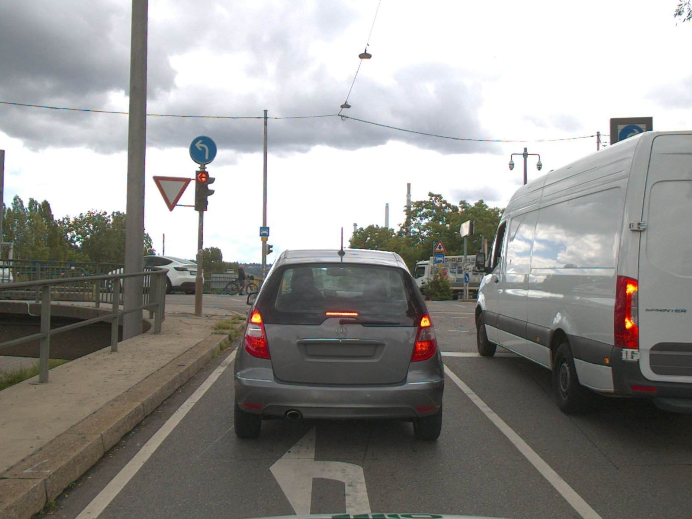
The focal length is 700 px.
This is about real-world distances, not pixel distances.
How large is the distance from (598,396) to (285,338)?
123 inches

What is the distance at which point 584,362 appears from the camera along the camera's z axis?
22.0 feet

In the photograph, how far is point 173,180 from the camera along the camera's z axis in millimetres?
15489

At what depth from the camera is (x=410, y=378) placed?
18.2 feet

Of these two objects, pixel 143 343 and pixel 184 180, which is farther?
pixel 184 180

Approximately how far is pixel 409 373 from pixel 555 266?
3.05m

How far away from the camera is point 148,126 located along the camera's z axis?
12.1 metres

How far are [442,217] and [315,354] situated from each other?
6835cm

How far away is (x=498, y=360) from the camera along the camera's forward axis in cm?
1087

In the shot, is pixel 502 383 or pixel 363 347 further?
pixel 502 383

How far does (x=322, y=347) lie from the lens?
5.43 m

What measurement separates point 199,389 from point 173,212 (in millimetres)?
8425

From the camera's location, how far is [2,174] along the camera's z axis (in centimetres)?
4124

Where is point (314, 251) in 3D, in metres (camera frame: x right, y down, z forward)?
(-0.27, -0.07, 5.96)

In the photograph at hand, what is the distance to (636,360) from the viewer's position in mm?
5699

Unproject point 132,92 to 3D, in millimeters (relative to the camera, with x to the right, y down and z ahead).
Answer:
(-3649, -2728, 11963)

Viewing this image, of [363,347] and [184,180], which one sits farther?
[184,180]

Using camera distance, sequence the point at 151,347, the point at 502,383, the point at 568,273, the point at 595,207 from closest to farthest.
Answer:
1. the point at 595,207
2. the point at 568,273
3. the point at 502,383
4. the point at 151,347

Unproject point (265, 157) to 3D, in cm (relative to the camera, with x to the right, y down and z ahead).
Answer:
(-538, -650, 4684)

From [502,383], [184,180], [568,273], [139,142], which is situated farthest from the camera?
[184,180]

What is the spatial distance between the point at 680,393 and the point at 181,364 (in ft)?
18.3

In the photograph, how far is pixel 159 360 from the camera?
28.9 ft

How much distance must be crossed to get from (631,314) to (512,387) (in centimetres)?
300
